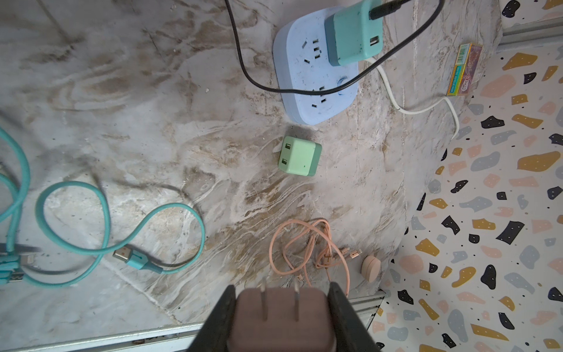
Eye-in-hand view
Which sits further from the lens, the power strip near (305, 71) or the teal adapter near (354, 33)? Looks like the power strip.
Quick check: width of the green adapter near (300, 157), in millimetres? 50 millimetres or so.
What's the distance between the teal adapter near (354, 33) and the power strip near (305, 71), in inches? My estimate is 2.0 inches.
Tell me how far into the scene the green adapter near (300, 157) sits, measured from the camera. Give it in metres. It's about 0.237 metres away.
